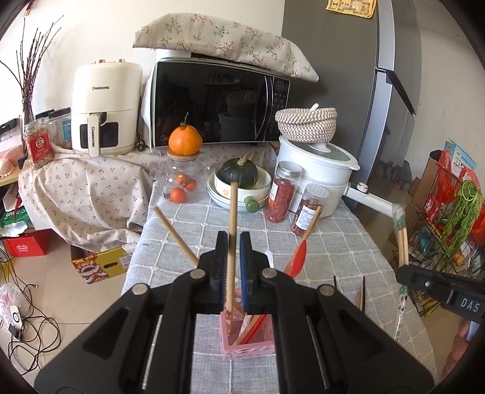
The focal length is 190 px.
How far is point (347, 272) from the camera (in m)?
0.323
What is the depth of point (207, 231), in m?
0.399
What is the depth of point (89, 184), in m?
0.406
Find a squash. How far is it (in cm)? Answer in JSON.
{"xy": [185, 140], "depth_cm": 39.7}
